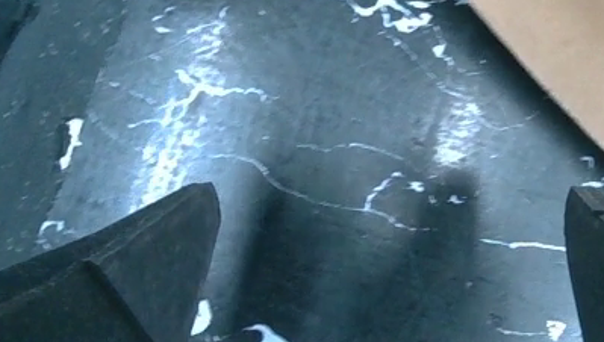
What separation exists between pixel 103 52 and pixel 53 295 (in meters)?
0.14

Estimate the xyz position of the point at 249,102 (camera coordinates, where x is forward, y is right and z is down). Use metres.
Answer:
(0.211, -0.016, -0.022)

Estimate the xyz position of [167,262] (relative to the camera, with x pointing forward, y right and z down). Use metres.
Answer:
(0.126, -0.023, 0.016)

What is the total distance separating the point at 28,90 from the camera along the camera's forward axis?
0.22 metres

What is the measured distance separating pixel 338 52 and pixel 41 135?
9.6cm

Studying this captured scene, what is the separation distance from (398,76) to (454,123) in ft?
0.08

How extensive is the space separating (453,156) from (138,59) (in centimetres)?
10.3

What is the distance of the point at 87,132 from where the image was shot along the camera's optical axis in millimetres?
214

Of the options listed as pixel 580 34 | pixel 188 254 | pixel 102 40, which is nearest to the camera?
pixel 188 254

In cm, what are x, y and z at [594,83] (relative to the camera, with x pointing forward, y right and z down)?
(19.3, 9.1, -2.7)

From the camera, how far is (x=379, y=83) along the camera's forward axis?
0.683ft

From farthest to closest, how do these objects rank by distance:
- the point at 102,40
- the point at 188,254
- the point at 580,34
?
the point at 102,40 > the point at 580,34 > the point at 188,254

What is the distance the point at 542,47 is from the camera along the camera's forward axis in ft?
0.64

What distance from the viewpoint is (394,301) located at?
0.692ft

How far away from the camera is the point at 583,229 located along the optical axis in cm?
12.2

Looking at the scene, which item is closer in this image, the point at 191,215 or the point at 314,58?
the point at 191,215

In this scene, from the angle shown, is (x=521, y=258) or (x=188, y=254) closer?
(x=188, y=254)

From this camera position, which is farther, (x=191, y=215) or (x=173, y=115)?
(x=173, y=115)

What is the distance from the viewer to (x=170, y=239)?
12.7cm

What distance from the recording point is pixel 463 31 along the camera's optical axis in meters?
0.21

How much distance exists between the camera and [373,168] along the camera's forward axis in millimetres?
210

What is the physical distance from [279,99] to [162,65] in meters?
0.04
